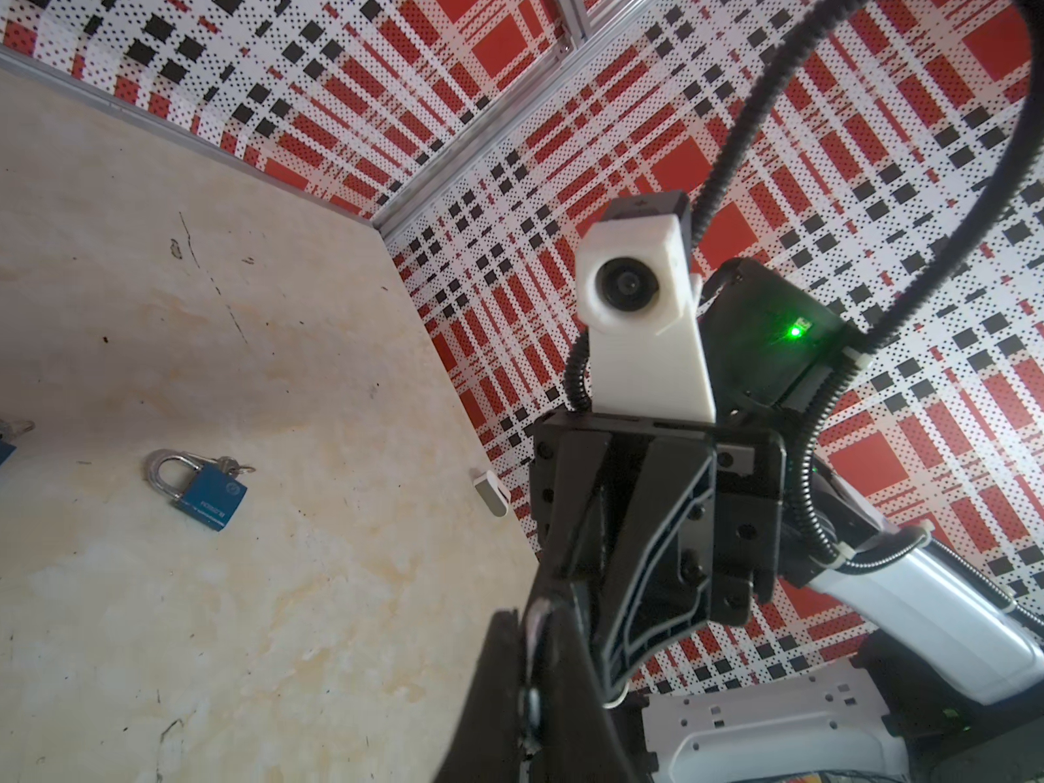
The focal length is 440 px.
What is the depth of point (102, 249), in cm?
36.2
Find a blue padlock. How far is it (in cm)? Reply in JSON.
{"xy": [211, 498], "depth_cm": 32.4}
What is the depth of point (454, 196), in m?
0.809
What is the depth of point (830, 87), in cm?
60.4
